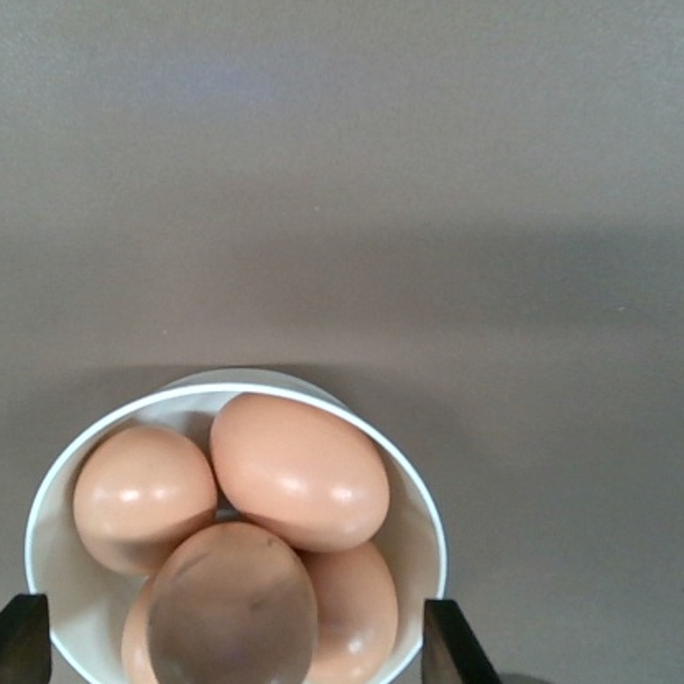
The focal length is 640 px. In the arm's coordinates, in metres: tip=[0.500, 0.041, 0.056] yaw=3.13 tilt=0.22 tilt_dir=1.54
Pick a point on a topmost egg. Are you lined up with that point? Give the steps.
Topmost egg: pixel (229, 622)
Spot straight below the gripper: (241, 612)
Error right in the picture ≈ -0.001 m
Error up in the picture ≈ 0.012 m
Picture right, in the arm's axes = (cos(yaw), sin(yaw)) = (cos(3.13), sin(3.13)) = (-1.000, 0.012)
Picture up, in the arm's axes = (-sin(yaw), cos(yaw)) = (-0.012, -1.000)
Move = error right × picture right + error up × picture up = -0.001 × (-1.000, 0.012) + 0.012 × (-0.012, -1.000) = (0.001, -0.012) m
New position = tip + move = (0.500, 0.041) + (0.001, -0.012) = (0.501, 0.029) m
Distance to move = √(0.001² + (-0.012)²) = 0.012 m
Lined up (within 0.02 m)? 0.012 < 0.02, so yes
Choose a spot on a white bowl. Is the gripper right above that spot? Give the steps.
White bowl: pixel (83, 592)
Spot straight below the gripper: (241, 612)
Error right in the picture ≈ -0.052 m
Error up in the picture ≈ -0.017 m, ignoring height (the point only appears above the landing spot because of the viewpoint)
Picture right, in the arm's axes = (cos(yaw), sin(yaw)) = (cos(3.13), sin(3.13)) = (-1.000, 0.012)
Picture up, in the arm's axes = (-sin(yaw), cos(yaw)) = (-0.012, -1.000)
Move = error right × picture right + error up × picture up = -0.052 × (-1.000, 0.012) + (-0.017) × (-0.012, -1.000) = (0.052, 0.016) m
New position = tip + move = (0.500, 0.041) + (0.052, 0.016) = (0.552, 0.057) m
Distance to move = √(0.052² + 0.016²) = 0.054 m
Lined up (within 0.02 m)? 0.054 ≥ 0.02, so no
